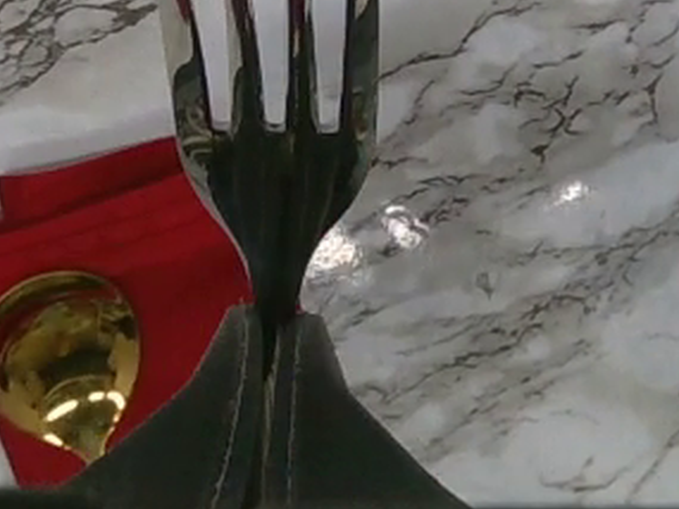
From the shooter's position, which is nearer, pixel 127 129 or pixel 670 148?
pixel 127 129

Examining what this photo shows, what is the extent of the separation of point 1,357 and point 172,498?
155mm

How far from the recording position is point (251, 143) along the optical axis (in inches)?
5.01

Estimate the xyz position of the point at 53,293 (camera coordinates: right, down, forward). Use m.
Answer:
(-0.067, 0.009, 0.218)

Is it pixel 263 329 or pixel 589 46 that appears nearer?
pixel 263 329

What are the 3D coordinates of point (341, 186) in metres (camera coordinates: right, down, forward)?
(0.000, -0.010, 0.131)

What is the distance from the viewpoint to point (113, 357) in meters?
0.229

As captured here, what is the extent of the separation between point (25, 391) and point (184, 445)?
14.5 cm

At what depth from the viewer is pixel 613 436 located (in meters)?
0.319

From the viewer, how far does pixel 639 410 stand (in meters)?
0.319

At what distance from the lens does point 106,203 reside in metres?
0.219

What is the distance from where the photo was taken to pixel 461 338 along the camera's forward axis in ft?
0.945

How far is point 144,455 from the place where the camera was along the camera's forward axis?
0.089 metres

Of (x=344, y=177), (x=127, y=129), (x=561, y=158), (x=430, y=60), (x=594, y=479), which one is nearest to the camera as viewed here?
(x=344, y=177)

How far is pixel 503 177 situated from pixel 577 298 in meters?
0.050

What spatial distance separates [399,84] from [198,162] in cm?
13.9

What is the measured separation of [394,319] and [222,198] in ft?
0.504

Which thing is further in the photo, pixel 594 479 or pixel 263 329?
pixel 594 479

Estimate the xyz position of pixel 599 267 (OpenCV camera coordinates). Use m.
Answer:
(0.082, 0.004, 0.297)

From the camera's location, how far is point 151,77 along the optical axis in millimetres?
236

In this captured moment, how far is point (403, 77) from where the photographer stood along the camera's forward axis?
10.18 inches

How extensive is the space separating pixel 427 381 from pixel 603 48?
0.372 ft

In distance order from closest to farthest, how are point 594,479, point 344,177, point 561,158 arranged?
point 344,177 → point 561,158 → point 594,479
